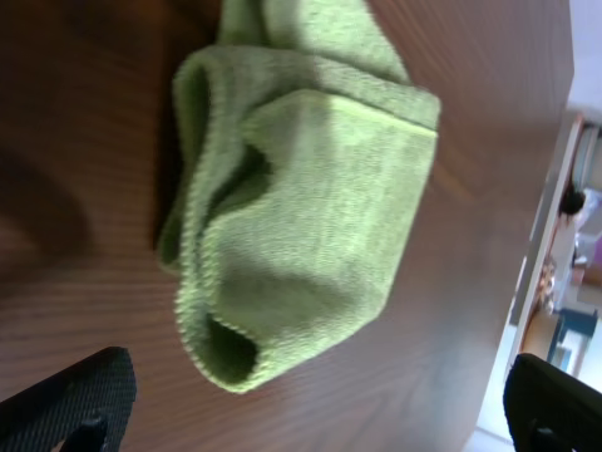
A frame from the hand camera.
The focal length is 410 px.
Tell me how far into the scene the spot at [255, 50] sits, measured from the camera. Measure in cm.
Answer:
11.7
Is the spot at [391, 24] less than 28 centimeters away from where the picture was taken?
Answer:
Yes
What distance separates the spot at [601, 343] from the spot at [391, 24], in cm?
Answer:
353.0
